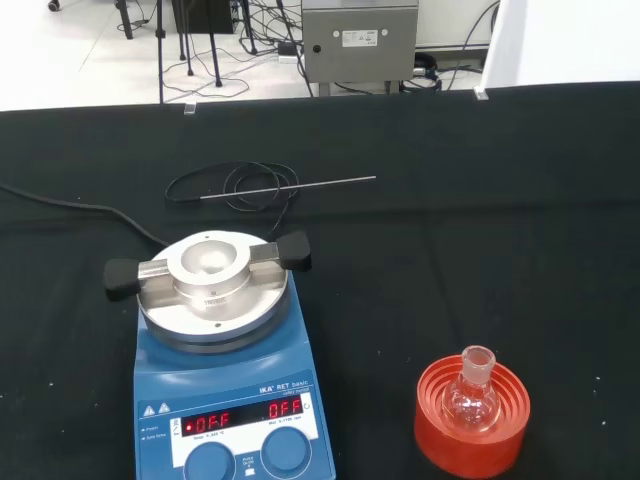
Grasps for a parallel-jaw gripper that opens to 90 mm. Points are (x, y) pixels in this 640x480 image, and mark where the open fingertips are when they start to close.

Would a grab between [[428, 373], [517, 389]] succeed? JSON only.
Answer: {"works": true}

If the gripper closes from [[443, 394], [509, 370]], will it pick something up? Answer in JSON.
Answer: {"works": true}

